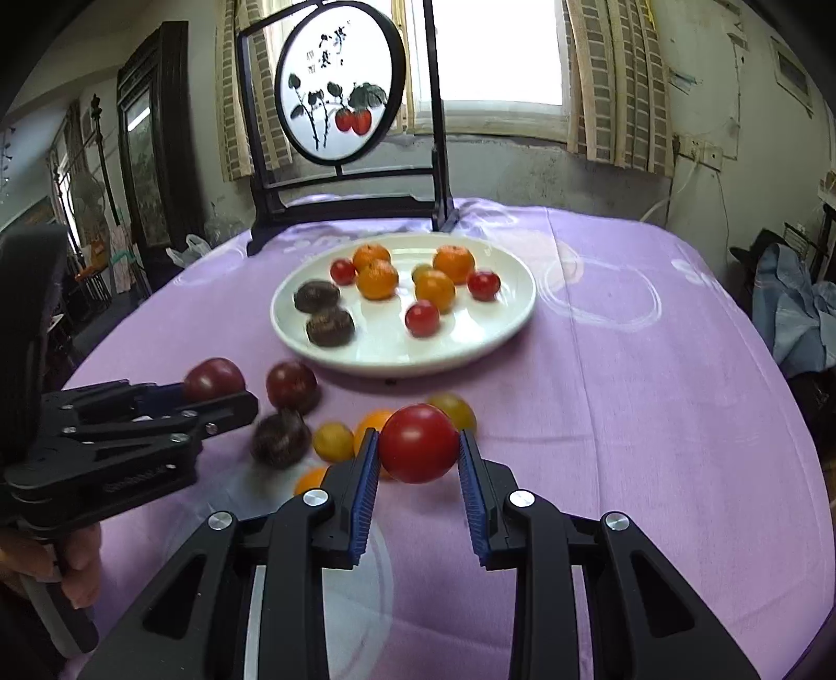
### Is it left or right that the dark fruit at pixel (x=291, y=383) needs to move in order to be horizontally centred in the image?
[A] left [B] right
B

### Seen from the wrist camera, is moving the red tomato at pixel (x=419, y=440) toward the dark fruit at pixel (x=291, y=383) a move to the right or to the left?
[A] right [B] left
B

### Which horizontal direction in the frame leads the smooth orange citrus fruit at pixel (x=433, y=286) to the dark fruit at pixel (x=291, y=383)?
[A] right [B] left
B

### Measured from the camera, is the red tomato at pixel (x=419, y=440) closer or farther than the smooth orange citrus fruit at pixel (x=433, y=286)?
[A] closer [B] farther
A

### As the camera sees it, how much left or right, up or down, and forward or back does the white oval plate at pixel (x=381, y=350) need to travel to get to the smooth orange citrus fruit at pixel (x=433, y=286)?
[A] right 4.4cm, then up 5.7cm, then forward 1.8cm [B] right 4.4cm, then down 5.7cm, then forward 1.8cm [C] left 4.4cm, then down 5.7cm, then forward 1.8cm [D] left 4.4cm, then up 5.7cm, then forward 1.8cm
A

